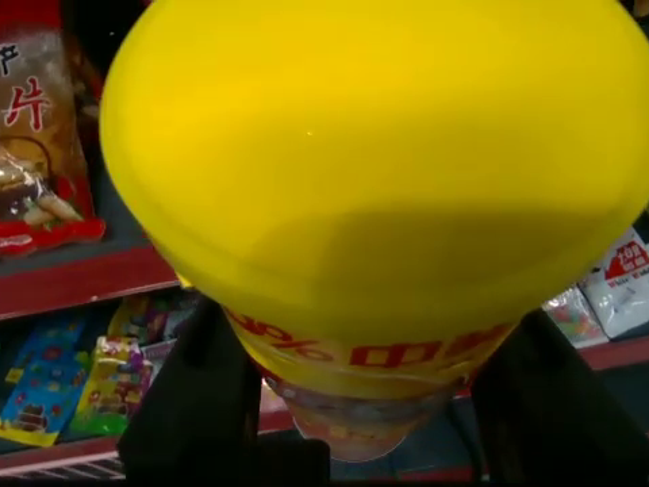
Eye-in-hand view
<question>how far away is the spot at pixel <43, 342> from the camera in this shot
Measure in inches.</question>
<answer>32 in</answer>
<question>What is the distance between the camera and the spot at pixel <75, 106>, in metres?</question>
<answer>0.46 m</answer>
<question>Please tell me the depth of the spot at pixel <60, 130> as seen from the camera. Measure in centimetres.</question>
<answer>41 cm</answer>
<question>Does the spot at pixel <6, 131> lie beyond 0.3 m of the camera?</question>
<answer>yes</answer>
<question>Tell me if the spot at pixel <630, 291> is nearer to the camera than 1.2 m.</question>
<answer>yes</answer>
